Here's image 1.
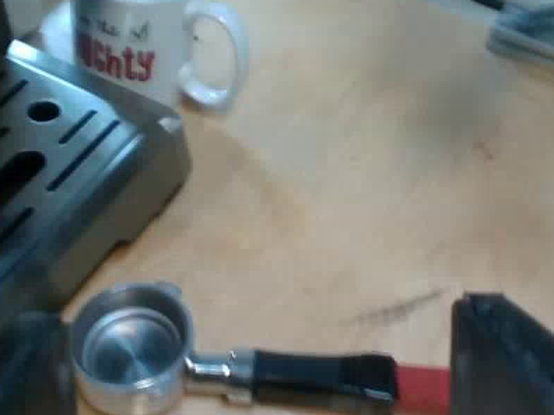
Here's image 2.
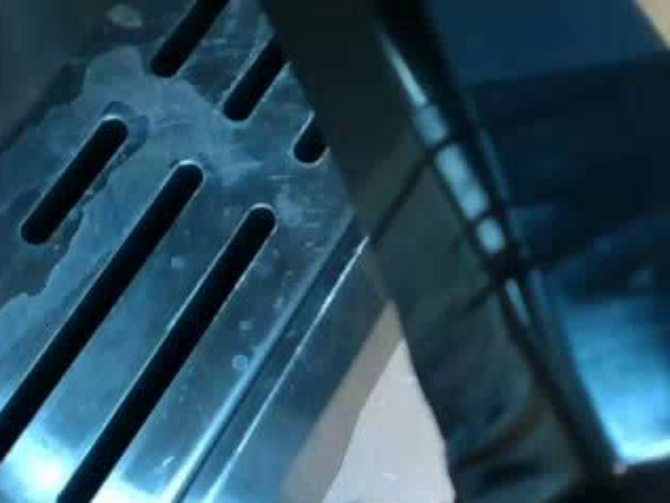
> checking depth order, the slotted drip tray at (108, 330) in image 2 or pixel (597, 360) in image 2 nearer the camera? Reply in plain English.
Of the slotted drip tray at (108, 330) in image 2 and pixel (597, 360) in image 2, the camera is closer to pixel (597, 360) in image 2.
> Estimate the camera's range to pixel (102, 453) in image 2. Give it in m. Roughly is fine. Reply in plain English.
The depth of pixel (102, 453) in image 2 is 0.21 m.
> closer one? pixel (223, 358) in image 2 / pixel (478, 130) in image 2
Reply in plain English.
Pixel (223, 358) in image 2 and pixel (478, 130) in image 2 differ in depth, and the closer of them is pixel (478, 130) in image 2.
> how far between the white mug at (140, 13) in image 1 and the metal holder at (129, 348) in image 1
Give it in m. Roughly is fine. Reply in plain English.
The direct distance between the white mug at (140, 13) in image 1 and the metal holder at (129, 348) in image 1 works out to 0.20 m.
